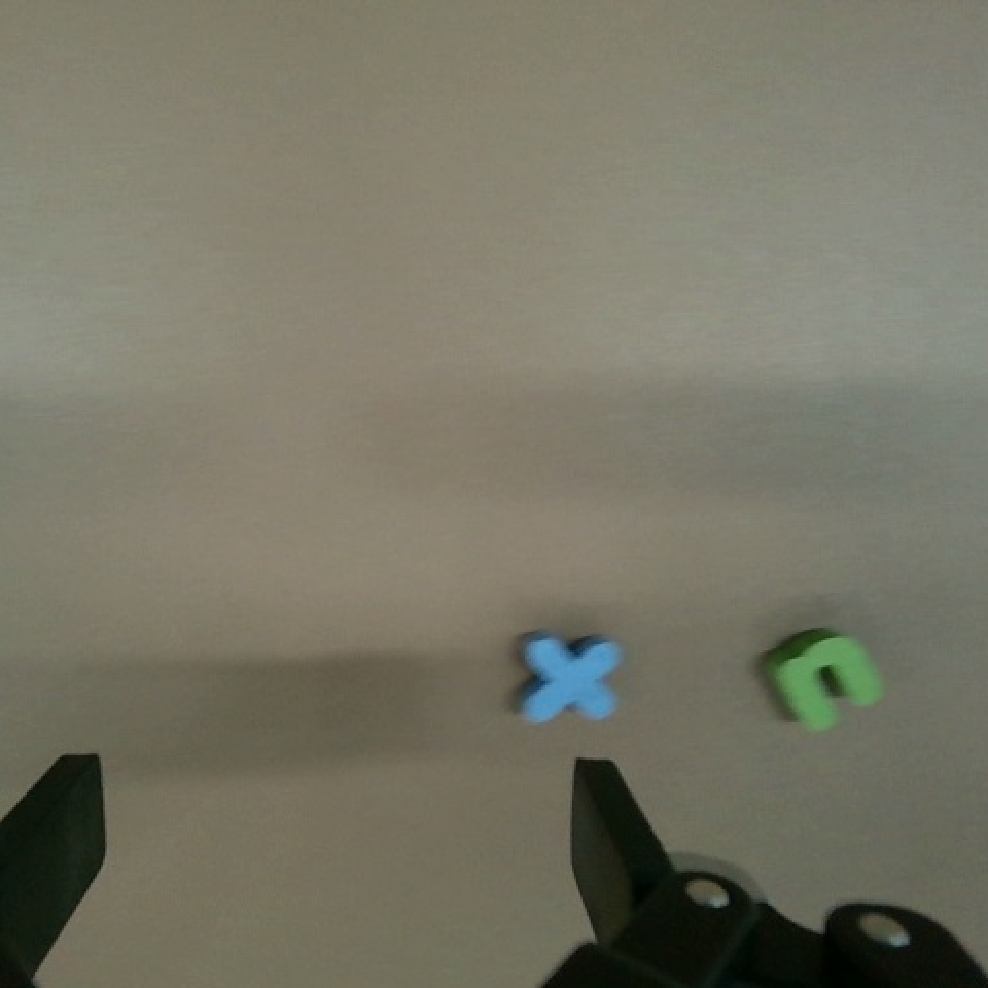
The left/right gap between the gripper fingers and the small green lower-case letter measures 13 centimeters right.
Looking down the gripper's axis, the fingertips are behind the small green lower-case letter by 6 centimeters.
